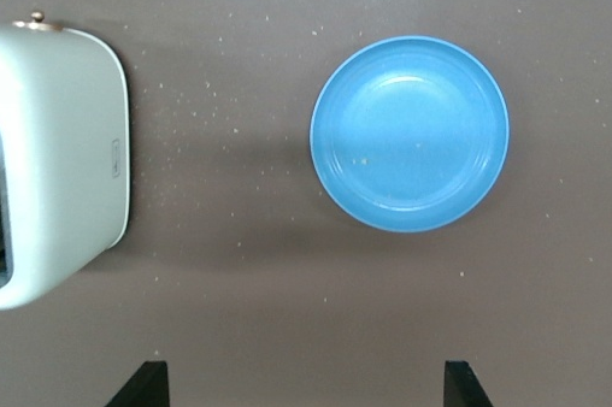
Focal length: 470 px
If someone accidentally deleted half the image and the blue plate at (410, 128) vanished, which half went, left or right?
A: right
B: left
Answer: A
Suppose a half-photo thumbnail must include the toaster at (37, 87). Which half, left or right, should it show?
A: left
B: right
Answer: A
